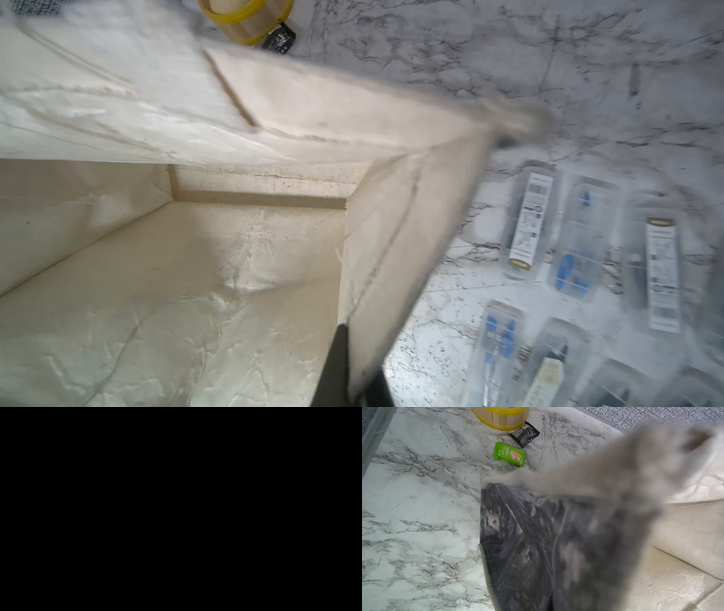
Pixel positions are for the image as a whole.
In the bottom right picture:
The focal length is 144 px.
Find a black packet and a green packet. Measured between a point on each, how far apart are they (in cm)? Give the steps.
Black packet: at (525, 434), depth ≈ 40.2 cm
Green packet: at (510, 453), depth ≈ 38.4 cm
Offset across the image ≈ 6.8 cm
Depth offset = 40.2 - 38.4 = 1.8 cm
Total distance = √(offset across the image² + depth offset²) = √(6.8² + 1.8²) = 7.0 cm
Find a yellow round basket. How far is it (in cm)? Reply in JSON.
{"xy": [500, 419], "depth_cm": 37.1}
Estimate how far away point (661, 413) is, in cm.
55.0
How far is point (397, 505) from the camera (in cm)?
29.5
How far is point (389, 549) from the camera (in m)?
0.279
